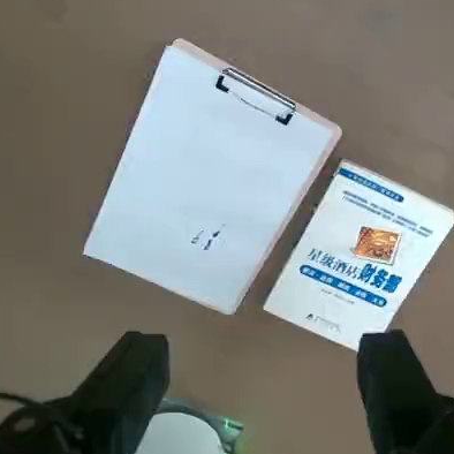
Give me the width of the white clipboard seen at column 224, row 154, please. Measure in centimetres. Something like 22.4 cm.
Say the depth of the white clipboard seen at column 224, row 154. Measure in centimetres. The depth is 54.9 cm.
